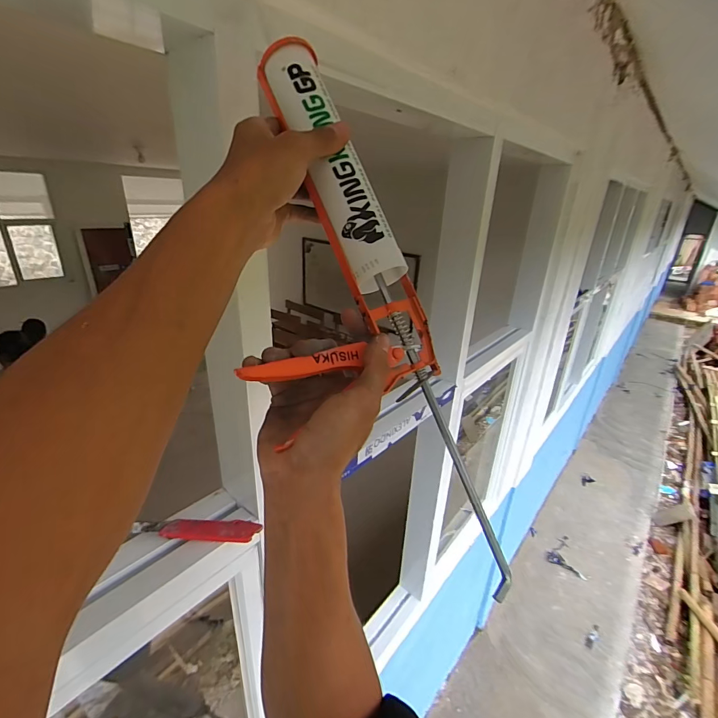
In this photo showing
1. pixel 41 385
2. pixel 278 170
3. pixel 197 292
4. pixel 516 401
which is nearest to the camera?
pixel 41 385

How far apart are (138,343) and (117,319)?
15mm

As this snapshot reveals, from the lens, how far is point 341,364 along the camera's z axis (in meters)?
0.28

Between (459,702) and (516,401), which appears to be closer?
(516,401)

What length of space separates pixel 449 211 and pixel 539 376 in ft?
3.26

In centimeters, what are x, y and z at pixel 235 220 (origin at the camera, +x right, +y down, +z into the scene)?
(-7.9, -8.9, 23.9)

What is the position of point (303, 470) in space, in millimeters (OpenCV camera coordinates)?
(-37, 73, 244)

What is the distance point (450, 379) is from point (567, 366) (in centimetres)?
172.7

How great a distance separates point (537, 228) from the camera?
1.25 m

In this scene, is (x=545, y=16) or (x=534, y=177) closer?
(x=545, y=16)

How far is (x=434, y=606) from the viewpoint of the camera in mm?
2070

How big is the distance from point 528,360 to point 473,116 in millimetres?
1017

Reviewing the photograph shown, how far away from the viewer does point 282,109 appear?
0.32 metres

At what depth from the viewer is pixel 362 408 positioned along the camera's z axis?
9.77 inches

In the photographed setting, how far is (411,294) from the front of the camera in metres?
0.33

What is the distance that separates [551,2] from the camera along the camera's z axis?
2.420ft

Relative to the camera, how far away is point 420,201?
0.88m

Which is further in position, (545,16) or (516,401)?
(516,401)

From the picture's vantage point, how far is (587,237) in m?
1.37

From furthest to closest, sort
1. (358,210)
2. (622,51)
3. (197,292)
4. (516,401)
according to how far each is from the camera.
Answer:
(516,401) > (622,51) > (358,210) > (197,292)

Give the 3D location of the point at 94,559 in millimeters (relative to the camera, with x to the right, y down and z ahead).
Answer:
(-113, 86, 159)

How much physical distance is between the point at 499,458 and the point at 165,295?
1780 mm

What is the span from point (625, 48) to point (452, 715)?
2914 mm
